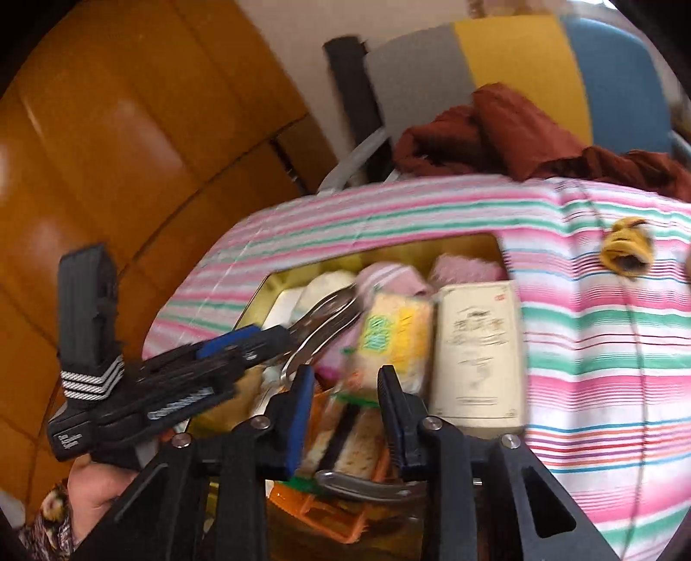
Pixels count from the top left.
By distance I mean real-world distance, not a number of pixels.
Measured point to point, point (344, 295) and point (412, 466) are 18cm apart.
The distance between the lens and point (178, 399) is 10cm.
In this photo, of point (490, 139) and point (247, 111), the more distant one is point (247, 111).
